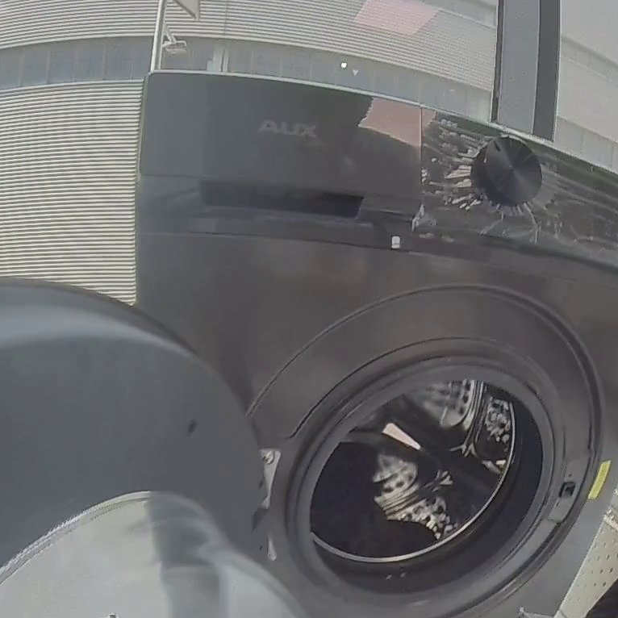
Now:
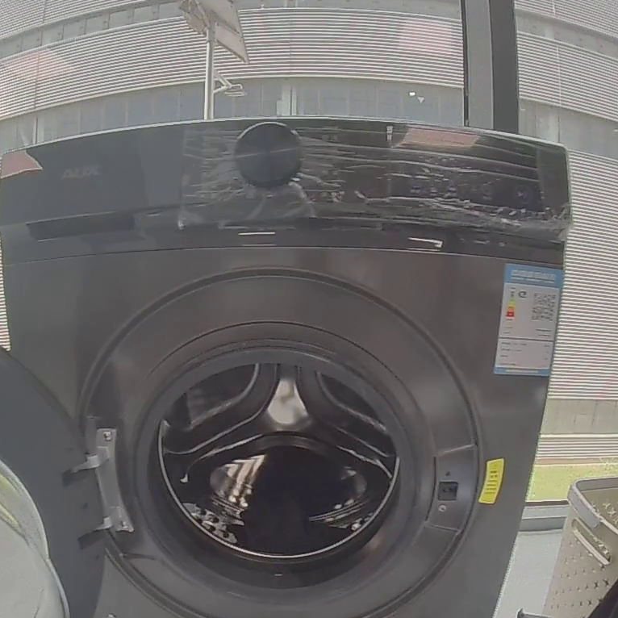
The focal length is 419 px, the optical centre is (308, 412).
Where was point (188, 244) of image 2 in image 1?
[414, 248]
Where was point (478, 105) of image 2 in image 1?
[512, 112]
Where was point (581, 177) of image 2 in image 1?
hidden
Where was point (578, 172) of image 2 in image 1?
hidden
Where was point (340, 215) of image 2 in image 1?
[553, 245]
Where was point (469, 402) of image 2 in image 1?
[599, 415]
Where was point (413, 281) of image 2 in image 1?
[588, 312]
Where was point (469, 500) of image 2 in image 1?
[580, 497]
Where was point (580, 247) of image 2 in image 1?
hidden
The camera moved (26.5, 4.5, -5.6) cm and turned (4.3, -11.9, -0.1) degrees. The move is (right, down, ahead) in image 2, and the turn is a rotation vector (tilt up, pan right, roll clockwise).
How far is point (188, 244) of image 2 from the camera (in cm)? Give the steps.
Match in image 1: (414, 248)
Lens distortion: too large to triangulate
Depth ≈ 36.6 cm
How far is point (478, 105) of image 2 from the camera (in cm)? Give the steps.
Match in image 1: (512, 112)
Lens distortion: too large to triangulate
Depth ≈ 79.1 cm
